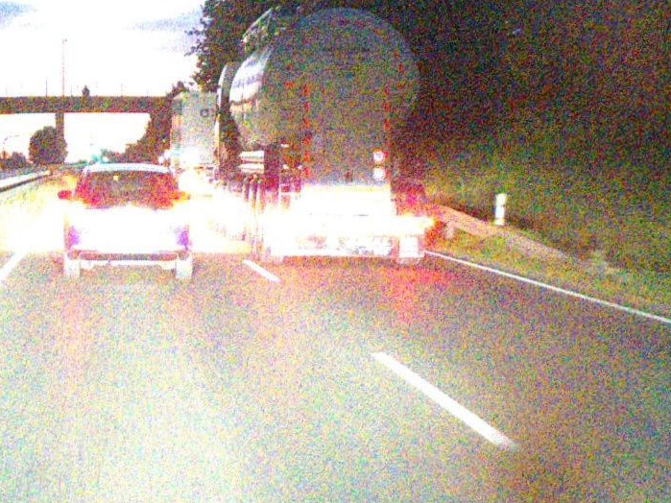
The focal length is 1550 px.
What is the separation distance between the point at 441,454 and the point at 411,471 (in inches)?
24.0

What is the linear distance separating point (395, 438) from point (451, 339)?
204 inches

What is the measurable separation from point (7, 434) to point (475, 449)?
8.47 ft

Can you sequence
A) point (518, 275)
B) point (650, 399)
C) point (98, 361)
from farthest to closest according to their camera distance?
point (518, 275), point (98, 361), point (650, 399)

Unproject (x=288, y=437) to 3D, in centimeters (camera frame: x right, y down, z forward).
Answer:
(-27, 98, 867)

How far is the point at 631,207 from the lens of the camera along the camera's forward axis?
29.5 metres

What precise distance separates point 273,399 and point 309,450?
165 cm

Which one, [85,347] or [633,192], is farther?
[633,192]

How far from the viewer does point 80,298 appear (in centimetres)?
1712

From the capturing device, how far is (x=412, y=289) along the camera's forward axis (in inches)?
759

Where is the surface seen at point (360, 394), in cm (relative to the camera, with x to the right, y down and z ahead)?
(16, 90, 1048)

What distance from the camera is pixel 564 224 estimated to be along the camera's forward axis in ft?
100.0

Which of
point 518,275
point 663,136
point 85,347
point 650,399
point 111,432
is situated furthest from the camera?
point 663,136

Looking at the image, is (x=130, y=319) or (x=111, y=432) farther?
(x=130, y=319)

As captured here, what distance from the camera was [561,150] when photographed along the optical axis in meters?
39.4

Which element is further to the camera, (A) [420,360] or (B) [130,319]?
(B) [130,319]

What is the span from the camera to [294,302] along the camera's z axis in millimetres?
16978

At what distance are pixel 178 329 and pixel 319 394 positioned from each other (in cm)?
383

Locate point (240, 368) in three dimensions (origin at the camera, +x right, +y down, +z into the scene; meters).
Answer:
(-0.72, 0.84, 11.70)

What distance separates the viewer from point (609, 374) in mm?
11800

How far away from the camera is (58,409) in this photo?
31.1 feet

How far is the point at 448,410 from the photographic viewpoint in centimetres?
994

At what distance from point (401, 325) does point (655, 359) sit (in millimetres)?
2813
